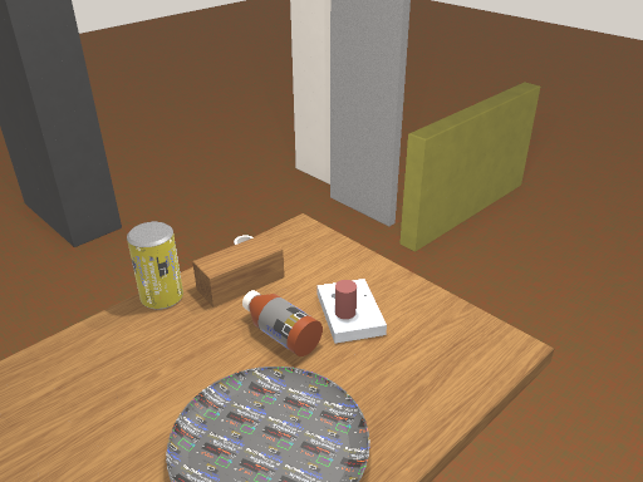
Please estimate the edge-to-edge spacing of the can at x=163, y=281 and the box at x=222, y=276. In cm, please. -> 2.1
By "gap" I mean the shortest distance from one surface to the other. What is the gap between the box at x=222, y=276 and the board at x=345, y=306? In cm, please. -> 7.1
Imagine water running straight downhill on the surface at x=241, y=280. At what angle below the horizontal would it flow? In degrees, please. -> 90
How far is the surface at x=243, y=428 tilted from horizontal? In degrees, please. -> 0
